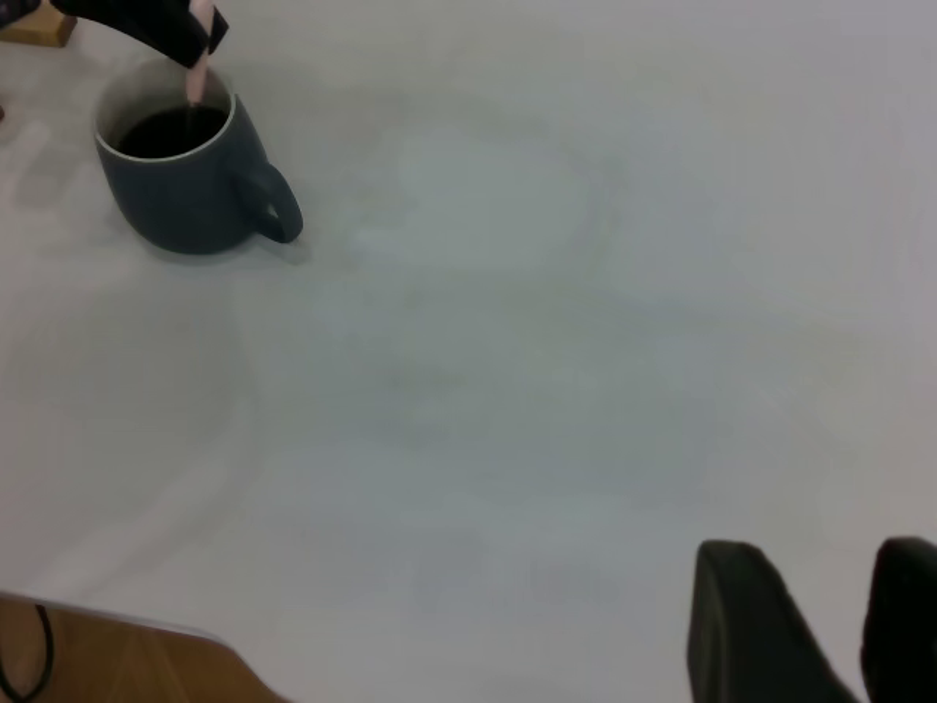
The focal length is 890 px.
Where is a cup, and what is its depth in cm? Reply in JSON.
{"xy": [196, 201], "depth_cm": 53.9}
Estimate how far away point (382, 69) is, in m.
0.67
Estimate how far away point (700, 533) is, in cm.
48.8
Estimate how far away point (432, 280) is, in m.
0.57
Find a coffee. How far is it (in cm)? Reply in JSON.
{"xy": [170, 132], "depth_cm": 57.2}
